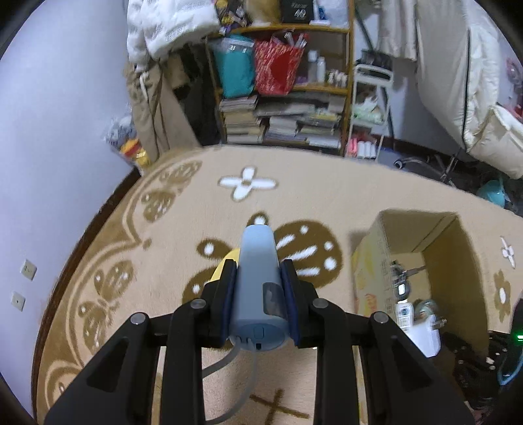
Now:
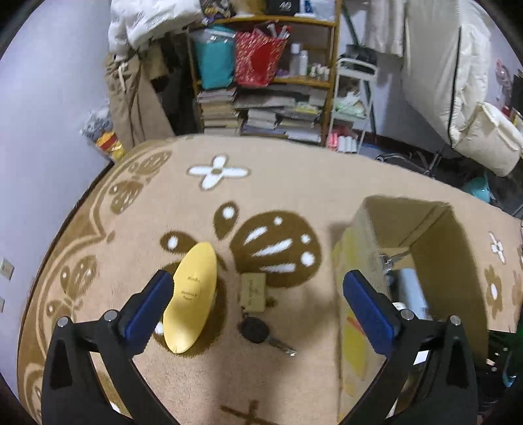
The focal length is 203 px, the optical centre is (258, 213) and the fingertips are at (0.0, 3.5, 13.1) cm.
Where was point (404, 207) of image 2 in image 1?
[415, 218]
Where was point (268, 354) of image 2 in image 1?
[293, 348]
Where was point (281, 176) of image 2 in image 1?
[306, 187]
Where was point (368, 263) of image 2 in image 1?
[381, 269]
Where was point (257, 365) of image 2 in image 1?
[283, 358]
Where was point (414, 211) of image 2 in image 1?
[424, 221]
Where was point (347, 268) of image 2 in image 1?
[364, 273]
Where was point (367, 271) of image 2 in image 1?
[380, 275]
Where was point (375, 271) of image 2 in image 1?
[386, 276]
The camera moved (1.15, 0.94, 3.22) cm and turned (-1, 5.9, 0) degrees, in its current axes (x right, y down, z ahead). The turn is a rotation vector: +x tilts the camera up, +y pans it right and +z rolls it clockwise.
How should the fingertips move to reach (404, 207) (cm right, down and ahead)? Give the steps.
In image 1: (415, 218)
Lens distortion: too large to triangulate
Depth by eye ≈ 17.7 cm
Right of the camera ≈ 15.8 cm
Down from the camera ≈ -0.7 cm
From the fingertips = (right, down, depth) - fingertips = (15.8, -0.7, 17.7) - (0.0, 3.5, 13.1) = (15.8, -4.2, 4.6) cm
Between the fingers? no
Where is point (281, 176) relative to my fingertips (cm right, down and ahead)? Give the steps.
In image 1: (306, 187)
Lens distortion: small
With the camera's turn undone = (306, 187) rotated by (1, -5.9, 0) degrees = (284, 184)
Parallax in y = 184 - 176 = 8 px, too small to triangulate
Depth by eye ≈ 34.7 cm
Right of the camera ≈ 3.9 cm
Down from the camera ≈ -6.6 cm
From the fingertips = (right, down, depth) - fingertips = (3.9, -6.6, 34.7) - (0.0, 3.5, 13.1) = (3.9, -10.1, 21.6) cm
Between the fingers? no
